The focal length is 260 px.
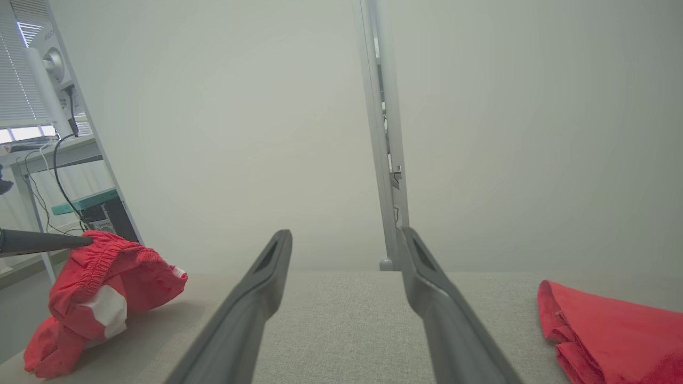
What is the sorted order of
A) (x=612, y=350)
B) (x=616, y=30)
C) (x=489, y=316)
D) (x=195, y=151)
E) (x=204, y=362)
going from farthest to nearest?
1. (x=195, y=151)
2. (x=616, y=30)
3. (x=489, y=316)
4. (x=612, y=350)
5. (x=204, y=362)

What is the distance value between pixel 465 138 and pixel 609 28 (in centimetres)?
31.7

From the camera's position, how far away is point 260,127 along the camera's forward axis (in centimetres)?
70.5

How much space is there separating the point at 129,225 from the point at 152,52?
0.82m

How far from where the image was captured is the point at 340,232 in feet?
2.42

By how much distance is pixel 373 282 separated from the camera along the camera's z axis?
16.71 inches

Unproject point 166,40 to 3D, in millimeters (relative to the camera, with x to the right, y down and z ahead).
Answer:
(-468, -403, 687)

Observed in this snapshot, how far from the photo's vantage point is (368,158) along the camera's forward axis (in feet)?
2.20

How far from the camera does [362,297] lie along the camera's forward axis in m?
0.39

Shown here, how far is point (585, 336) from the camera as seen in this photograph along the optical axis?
217mm

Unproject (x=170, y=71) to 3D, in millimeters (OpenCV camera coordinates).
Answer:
(-468, -327, 706)

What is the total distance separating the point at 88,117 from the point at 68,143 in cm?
13.3

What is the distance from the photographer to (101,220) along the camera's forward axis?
112.2 centimetres

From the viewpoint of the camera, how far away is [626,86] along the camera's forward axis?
0.46 m

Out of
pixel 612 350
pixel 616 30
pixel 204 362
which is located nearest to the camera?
pixel 204 362

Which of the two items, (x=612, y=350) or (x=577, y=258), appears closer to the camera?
(x=612, y=350)

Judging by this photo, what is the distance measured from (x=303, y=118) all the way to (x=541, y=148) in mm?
549

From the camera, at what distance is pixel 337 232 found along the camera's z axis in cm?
73.9

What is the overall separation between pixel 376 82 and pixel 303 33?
212mm

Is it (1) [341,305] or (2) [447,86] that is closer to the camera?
(1) [341,305]

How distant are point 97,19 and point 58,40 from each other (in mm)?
172

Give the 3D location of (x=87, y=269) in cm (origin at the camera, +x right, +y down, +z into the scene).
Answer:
(-32.1, 10.2, 31.8)

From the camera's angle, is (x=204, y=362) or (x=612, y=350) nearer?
(x=204, y=362)
